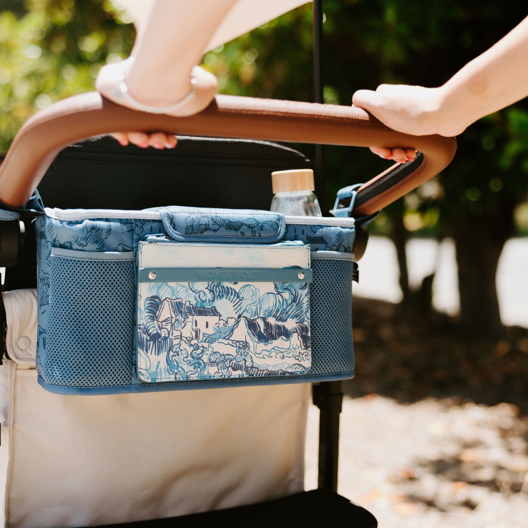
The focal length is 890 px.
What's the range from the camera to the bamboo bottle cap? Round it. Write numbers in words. forty-two inches
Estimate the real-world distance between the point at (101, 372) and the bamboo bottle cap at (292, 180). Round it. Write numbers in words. thirteen inches
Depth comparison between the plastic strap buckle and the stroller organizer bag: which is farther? the plastic strap buckle
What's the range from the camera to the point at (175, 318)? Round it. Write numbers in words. thirty-seven inches
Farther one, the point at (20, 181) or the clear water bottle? the clear water bottle
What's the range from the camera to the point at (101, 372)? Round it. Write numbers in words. thirty-seven inches
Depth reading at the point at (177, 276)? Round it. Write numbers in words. thirty-seven inches
